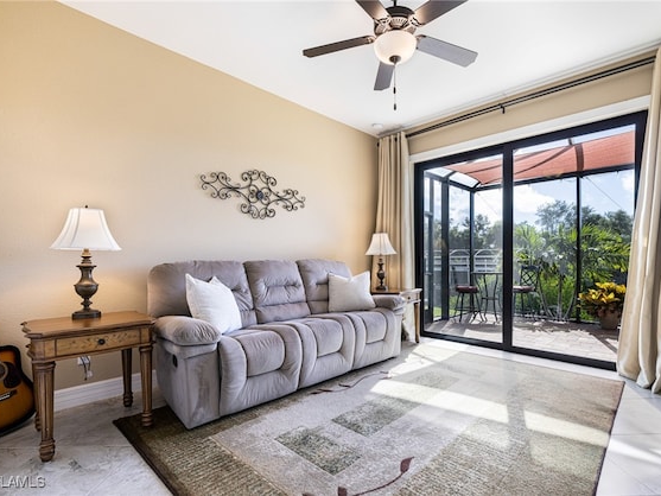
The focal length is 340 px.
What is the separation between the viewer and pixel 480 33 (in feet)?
8.35

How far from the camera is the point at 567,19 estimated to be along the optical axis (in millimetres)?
2382

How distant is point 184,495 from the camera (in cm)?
146

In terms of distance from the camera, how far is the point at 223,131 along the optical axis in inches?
127

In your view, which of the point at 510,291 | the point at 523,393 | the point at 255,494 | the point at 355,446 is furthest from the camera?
the point at 510,291

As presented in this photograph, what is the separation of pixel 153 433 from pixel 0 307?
1.27 meters

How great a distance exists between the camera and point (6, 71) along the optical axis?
2.25 m

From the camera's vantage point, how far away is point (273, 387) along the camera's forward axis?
2329mm

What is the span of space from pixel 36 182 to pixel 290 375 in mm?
2127

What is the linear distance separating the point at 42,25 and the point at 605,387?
4819 mm

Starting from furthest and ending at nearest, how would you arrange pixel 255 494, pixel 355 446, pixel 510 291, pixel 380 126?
pixel 380 126 → pixel 510 291 → pixel 355 446 → pixel 255 494

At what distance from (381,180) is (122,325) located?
11.4 feet

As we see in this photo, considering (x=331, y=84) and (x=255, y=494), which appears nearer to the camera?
(x=255, y=494)

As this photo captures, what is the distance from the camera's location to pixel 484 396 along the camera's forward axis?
2.43 metres

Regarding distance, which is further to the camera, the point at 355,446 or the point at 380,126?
the point at 380,126

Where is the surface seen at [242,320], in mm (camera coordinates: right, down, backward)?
(-706, 591, -2801)

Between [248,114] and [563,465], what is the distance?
3.56 m

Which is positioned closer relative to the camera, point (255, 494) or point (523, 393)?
point (255, 494)

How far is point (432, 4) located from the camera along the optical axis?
1.83 m

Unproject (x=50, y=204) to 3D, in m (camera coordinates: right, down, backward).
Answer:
(-1.88, -0.29, -2.39)

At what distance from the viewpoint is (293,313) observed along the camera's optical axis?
10.3 feet

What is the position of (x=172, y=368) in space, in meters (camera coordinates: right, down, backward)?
(-0.98, 0.75, -2.18)

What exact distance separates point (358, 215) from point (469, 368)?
7.66ft
